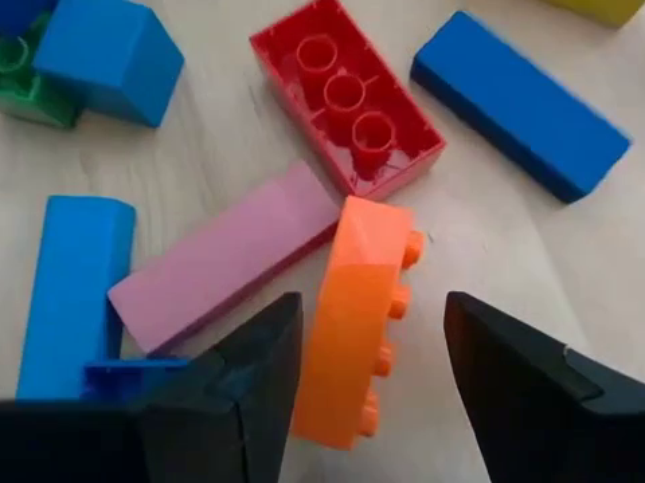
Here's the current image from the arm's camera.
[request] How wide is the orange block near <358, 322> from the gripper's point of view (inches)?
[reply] In reality, the orange block near <358, 322> is 0.7 inches wide.
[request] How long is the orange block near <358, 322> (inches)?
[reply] From one end to the other, the orange block near <358, 322> is roughly 2.5 inches.
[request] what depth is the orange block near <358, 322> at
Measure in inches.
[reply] The orange block near <358, 322> is at a depth of 4.4 inches.
